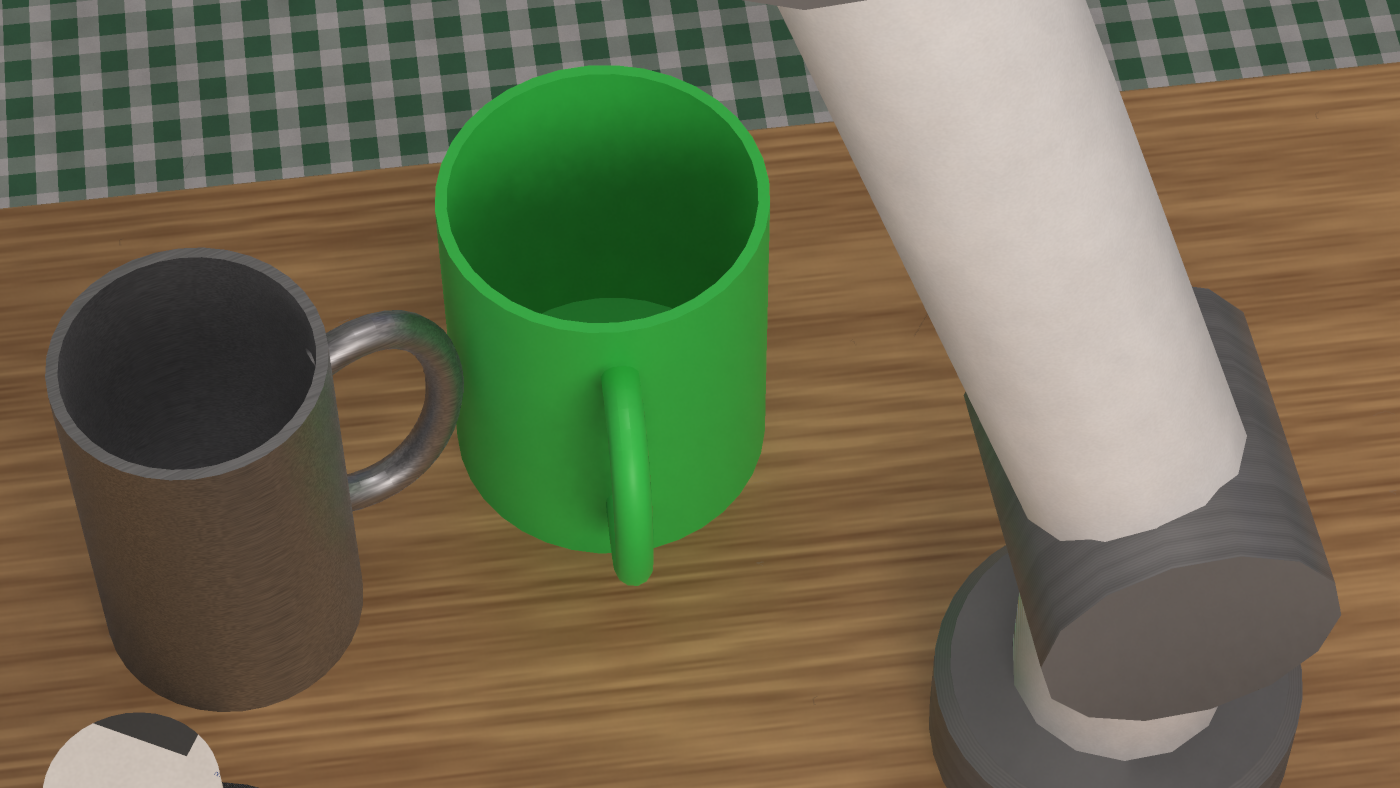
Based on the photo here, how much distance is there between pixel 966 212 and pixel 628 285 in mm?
328

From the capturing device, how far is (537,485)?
3.296 feet

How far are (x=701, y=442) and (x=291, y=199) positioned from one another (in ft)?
0.555

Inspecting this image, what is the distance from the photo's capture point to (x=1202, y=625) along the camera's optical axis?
87.4cm

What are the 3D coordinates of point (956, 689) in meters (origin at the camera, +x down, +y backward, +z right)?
(0.075, -0.961, 0.065)

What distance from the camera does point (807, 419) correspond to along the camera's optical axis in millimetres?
1049

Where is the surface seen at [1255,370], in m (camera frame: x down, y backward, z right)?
(-0.006, -0.899, 0.132)

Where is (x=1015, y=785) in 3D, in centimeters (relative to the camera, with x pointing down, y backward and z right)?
(9.8, -94.7, 7.9)

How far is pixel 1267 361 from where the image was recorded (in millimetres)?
1060

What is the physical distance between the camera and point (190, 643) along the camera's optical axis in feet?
3.178

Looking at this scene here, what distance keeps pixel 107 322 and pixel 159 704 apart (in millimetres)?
113

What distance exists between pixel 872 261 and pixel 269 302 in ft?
0.676

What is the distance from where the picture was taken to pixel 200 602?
95.1cm

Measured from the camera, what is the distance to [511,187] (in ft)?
3.312

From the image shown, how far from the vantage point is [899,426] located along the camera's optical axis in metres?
1.048

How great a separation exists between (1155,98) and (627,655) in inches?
9.61

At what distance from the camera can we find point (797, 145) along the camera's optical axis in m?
1.103

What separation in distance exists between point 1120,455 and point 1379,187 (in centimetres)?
29.7
